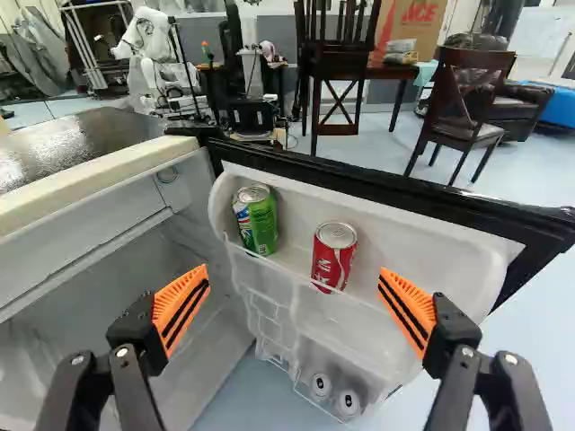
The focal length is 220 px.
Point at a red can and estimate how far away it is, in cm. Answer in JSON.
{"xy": [332, 259], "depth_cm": 27.1}
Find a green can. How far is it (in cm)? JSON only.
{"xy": [258, 224], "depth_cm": 32.3}
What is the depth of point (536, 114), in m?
2.16
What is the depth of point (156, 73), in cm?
192.0
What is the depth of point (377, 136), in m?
2.62
